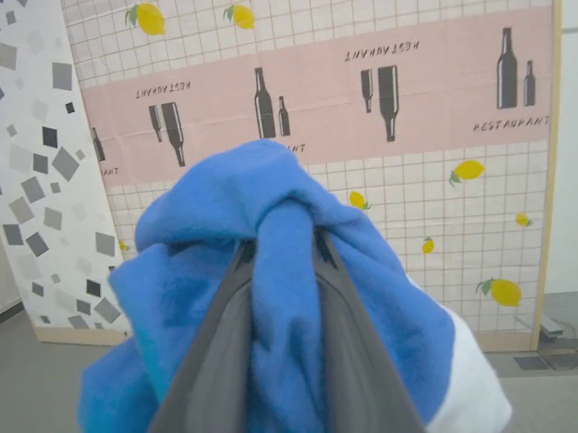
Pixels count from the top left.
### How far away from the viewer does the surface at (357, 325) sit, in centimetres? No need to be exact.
6 centimetres

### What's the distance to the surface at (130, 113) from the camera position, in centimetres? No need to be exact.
81 centimetres

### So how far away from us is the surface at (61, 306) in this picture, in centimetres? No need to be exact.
108 centimetres

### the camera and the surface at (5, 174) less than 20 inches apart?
no

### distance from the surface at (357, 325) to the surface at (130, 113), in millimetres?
942 millimetres

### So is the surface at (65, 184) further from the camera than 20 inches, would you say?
yes

